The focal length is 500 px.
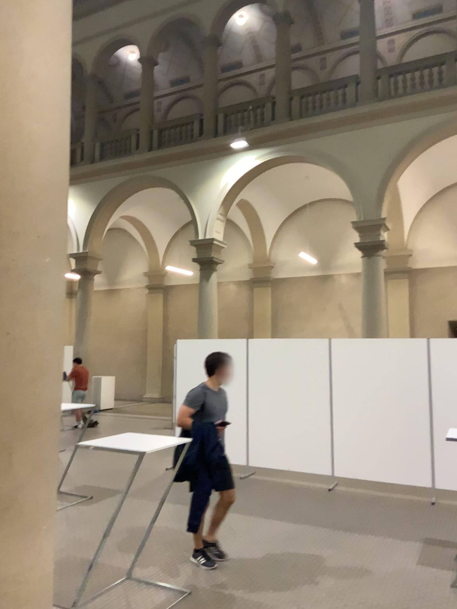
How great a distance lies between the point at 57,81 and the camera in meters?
2.65

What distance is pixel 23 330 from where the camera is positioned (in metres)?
2.44

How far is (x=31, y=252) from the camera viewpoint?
8.16 feet

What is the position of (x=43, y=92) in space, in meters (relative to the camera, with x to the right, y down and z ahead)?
(-0.95, -1.06, 2.60)

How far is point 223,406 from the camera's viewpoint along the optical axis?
4.24m

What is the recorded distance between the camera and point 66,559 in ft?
13.5

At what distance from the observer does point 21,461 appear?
238cm

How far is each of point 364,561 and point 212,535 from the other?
4.13 feet

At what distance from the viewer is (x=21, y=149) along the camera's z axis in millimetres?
2516

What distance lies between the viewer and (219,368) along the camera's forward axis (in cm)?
422

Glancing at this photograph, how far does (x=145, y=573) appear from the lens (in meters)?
3.88

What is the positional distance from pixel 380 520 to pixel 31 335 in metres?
3.95

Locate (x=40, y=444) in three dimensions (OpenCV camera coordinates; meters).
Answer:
(-0.91, 0.71, 2.45)

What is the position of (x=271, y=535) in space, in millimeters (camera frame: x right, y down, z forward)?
(400, 2168, 4609)

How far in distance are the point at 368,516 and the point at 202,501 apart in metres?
1.94
